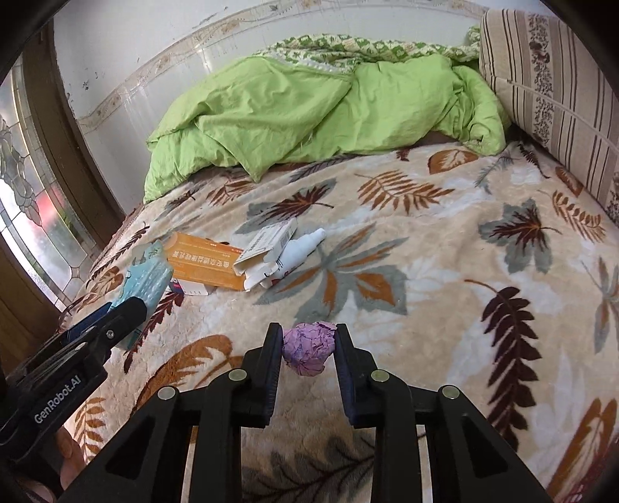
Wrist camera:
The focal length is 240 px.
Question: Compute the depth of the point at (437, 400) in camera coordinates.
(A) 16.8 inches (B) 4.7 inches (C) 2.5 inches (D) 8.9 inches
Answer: (C)

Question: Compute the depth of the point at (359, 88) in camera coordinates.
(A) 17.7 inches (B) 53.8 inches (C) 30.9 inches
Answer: (A)

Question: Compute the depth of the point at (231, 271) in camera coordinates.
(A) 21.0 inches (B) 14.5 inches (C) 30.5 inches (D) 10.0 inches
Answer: (D)

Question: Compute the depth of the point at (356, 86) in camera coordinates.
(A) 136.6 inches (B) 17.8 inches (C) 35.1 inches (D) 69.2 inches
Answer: (B)

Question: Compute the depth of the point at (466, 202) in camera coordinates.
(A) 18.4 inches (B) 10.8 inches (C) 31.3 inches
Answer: (B)

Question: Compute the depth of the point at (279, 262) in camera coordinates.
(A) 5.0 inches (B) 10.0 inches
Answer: (B)

